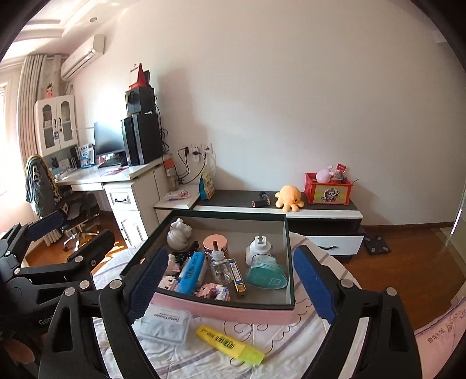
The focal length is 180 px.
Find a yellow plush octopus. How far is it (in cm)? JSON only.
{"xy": [288, 197], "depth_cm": 107.5}
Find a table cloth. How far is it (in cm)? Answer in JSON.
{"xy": [277, 344], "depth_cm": 17.8}
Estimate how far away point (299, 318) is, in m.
0.21
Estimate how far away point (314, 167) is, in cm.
123.3
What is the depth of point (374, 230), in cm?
129.6
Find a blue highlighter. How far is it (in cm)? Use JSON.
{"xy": [191, 273], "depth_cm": 26.9}
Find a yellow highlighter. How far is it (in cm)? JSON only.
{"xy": [230, 344], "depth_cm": 17.7}
